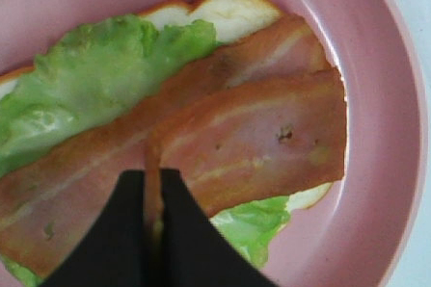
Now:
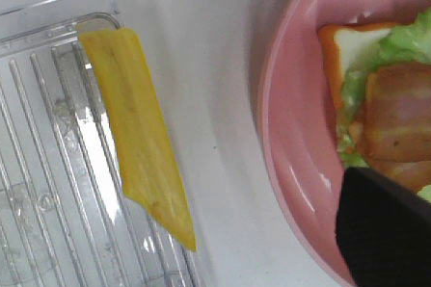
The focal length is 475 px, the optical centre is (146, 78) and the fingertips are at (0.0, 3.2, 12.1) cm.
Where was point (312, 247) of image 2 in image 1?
out of view
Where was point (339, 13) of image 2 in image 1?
out of view
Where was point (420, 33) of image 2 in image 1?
[48, 79]
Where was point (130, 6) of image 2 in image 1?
out of view
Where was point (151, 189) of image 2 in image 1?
out of view
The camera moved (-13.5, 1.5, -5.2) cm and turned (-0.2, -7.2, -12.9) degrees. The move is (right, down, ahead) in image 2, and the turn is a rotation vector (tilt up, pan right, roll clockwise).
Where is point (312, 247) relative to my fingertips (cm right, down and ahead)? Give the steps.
Same point in image 1: out of view, so can't triangulate
Estimated depth ≈ 22.9 cm
Right of the camera = (x − centre x) × depth / focal length = (312 − 146) × 22.9 / 475 = 8.0 cm
Down from the camera = (y − centre y) × depth / focal length = (247 − 78) × 22.9 / 475 = 8.1 cm
Offset = (right, down, depth) − fingertips = (8.0, 8.1, 22.9) − (0.0, 3.2, 12.1) = (8.0, 4.9, 10.8) cm
Between the fingers? no
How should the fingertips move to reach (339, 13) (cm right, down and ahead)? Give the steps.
Same point in image 1: out of view, so can't triangulate
Estimated depth ≈ 23.9 cm
Right of the camera = (x − centre x) × depth / focal length = (339 − 146) × 23.9 / 475 = 9.7 cm
Down from the camera = (y − centre y) × depth / focal length = (13 − 78) × 23.9 / 475 = -3.3 cm
Offset = (right, down, depth) − fingertips = (9.7, -3.3, 23.9) − (0.0, 3.2, 12.1) = (9.7, -6.5, 11.8) cm
Between the fingers? no
